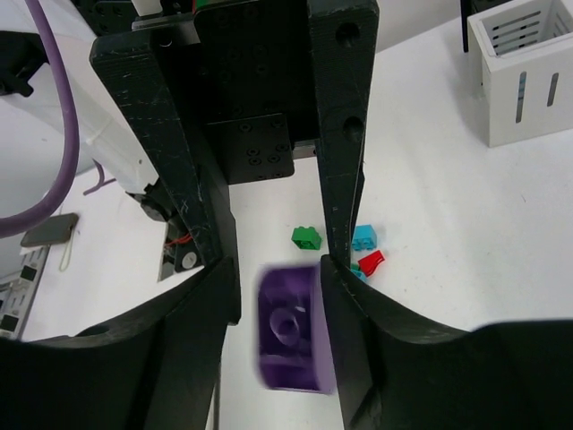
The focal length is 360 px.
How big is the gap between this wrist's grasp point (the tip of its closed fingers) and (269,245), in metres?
0.405

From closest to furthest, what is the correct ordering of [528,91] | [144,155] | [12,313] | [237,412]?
[528,91]
[237,412]
[144,155]
[12,313]

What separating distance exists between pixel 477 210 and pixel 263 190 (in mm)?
337

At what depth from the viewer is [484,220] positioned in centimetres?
42.4

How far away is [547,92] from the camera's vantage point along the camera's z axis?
0.389m

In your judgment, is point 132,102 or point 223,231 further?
point 223,231

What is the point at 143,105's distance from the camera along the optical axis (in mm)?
126

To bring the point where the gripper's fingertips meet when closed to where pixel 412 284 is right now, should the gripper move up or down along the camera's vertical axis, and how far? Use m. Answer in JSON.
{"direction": "down", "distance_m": 0.061}

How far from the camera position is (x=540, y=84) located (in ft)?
1.249

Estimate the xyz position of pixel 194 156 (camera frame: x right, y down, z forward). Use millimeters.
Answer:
(-38, -25, 142)

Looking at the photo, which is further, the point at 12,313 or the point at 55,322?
the point at 12,313

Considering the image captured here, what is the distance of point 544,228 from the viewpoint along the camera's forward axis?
0.391 metres

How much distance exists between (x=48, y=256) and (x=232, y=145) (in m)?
0.882

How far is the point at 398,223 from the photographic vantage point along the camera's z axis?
0.474 m

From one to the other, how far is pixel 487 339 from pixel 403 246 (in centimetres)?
44.0

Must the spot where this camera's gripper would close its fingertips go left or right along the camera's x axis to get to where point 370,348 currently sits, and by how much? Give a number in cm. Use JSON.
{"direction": "right", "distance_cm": 2.1}

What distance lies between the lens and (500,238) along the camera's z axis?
15.98 inches

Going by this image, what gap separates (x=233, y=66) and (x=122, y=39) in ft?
0.127

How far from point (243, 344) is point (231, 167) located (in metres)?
0.363

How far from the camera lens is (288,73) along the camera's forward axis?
0.138 meters

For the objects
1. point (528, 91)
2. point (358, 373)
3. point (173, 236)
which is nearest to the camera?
point (358, 373)

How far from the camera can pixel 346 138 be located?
0.135m

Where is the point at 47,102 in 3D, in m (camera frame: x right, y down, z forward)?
(-0.267, -0.128, 0.388)

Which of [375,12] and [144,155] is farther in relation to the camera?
[144,155]

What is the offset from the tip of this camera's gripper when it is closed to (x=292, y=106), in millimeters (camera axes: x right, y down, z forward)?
(7, -67, 4)

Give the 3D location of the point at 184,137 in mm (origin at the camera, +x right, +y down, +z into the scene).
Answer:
(-39, -30, 134)

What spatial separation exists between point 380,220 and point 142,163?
0.342 m
